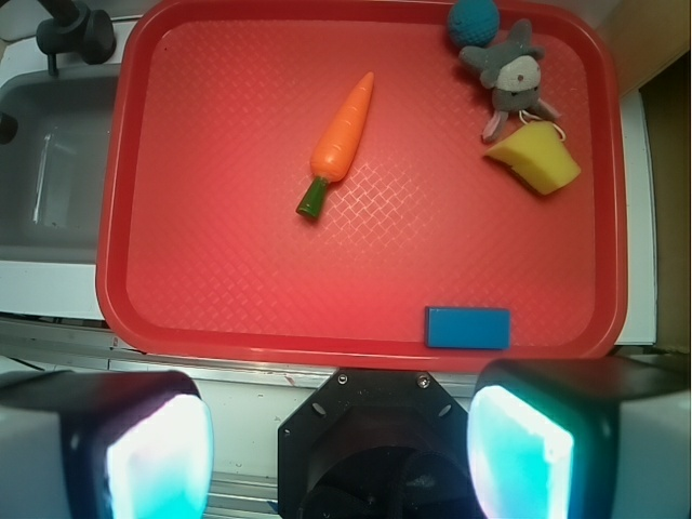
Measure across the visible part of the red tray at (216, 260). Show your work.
Real size: about 42.5 cm
Opposite edges: (105, 185), (623, 185)
Size in the image = 623 - 105 = 518 px
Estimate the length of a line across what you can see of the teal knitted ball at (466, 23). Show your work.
Real size: about 4.1 cm
Opposite edges: (448, 23), (498, 23)
Size in the image = 498 - 448 = 50 px
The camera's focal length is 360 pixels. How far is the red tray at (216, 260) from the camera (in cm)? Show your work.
Distance = focal length * real size / size in the image = 360 * 42.5 / 518 = 29.5 cm
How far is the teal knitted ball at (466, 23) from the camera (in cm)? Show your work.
Distance = focal length * real size / size in the image = 360 * 4.1 / 50 = 29.5 cm
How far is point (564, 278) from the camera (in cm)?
28.8
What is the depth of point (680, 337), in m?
0.271
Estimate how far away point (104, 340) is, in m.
0.291
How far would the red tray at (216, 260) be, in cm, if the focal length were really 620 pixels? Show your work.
Distance = focal length * real size / size in the image = 620 * 42.5 / 518 = 50.9 cm
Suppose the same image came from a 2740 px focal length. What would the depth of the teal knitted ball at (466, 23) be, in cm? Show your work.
Distance = focal length * real size / size in the image = 2740 * 4.1 / 50 = 224.7 cm
